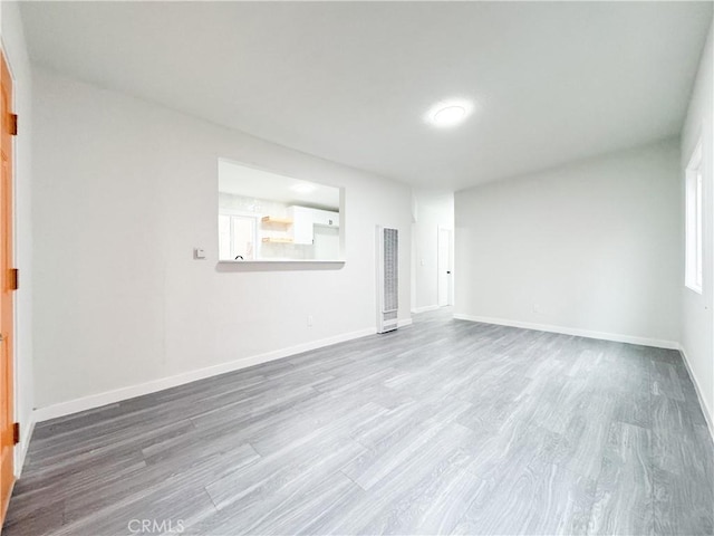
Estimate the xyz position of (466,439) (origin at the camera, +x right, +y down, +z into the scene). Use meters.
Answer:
(0.66, 1.03, 1.70)

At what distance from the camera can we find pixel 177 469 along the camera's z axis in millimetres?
1472

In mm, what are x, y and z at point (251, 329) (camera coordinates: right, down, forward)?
(-1117, 656, 2996)

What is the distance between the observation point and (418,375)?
2.67 m

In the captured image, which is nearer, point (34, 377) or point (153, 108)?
point (34, 377)

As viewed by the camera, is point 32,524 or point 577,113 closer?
point 32,524

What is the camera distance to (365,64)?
1.98m

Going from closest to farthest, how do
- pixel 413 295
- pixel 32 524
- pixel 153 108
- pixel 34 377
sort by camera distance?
pixel 32 524 < pixel 34 377 < pixel 153 108 < pixel 413 295

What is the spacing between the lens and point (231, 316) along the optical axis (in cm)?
285

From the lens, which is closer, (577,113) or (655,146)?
(577,113)

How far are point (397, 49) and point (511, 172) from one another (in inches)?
132

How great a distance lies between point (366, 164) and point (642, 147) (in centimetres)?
348

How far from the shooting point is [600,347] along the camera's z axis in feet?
11.5

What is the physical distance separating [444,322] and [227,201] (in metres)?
4.71

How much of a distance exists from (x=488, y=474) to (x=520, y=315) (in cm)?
386

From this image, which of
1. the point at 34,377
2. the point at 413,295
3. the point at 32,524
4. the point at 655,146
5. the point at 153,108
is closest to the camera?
the point at 32,524

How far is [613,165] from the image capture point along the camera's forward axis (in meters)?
3.78

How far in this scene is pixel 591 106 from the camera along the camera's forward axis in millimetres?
2543

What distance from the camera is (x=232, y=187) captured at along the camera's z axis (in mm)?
5074

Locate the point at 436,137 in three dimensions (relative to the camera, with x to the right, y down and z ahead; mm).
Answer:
(884, -1440, 3133)

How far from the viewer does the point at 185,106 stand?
2.46 m

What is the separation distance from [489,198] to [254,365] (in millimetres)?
4610

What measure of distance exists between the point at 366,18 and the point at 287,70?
0.70 m
